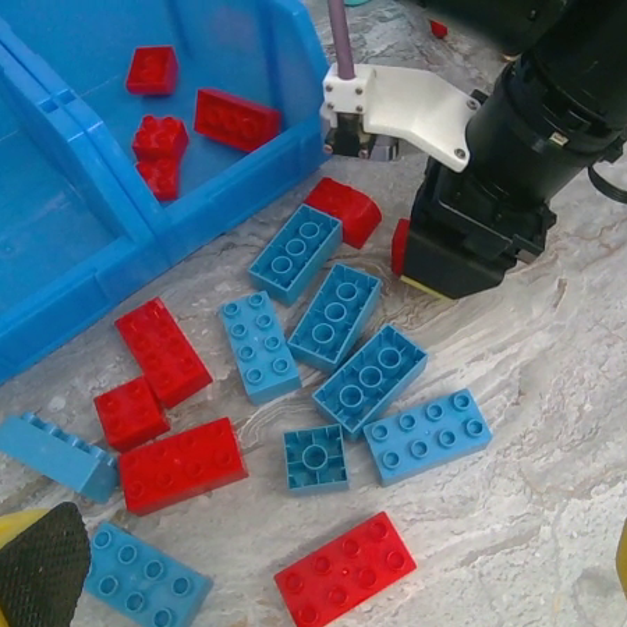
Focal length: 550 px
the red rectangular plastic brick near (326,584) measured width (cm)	3
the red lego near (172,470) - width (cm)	3
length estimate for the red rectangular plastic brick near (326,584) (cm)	6
